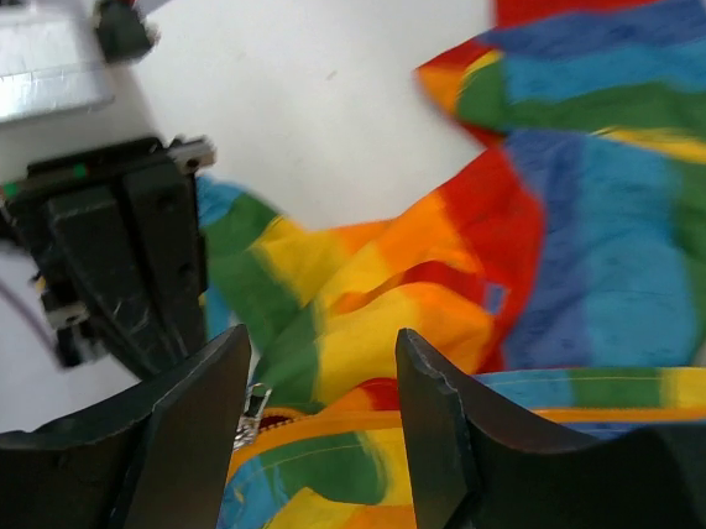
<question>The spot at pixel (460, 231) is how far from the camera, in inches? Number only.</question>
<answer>14.0</answer>
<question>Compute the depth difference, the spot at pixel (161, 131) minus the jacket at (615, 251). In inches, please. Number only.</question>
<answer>8.8</answer>
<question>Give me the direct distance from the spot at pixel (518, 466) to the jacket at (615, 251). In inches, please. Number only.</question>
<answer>12.3</answer>
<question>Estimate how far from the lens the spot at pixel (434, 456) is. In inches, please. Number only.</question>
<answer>3.6</answer>
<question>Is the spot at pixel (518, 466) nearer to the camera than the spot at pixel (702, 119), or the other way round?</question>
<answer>spot at pixel (518, 466)</answer>
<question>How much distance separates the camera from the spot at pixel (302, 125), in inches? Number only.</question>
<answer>19.4</answer>
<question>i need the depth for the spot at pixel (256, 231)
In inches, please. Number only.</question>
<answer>17.9</answer>
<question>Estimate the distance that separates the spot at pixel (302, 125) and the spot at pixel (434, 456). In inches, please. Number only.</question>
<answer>17.5</answer>
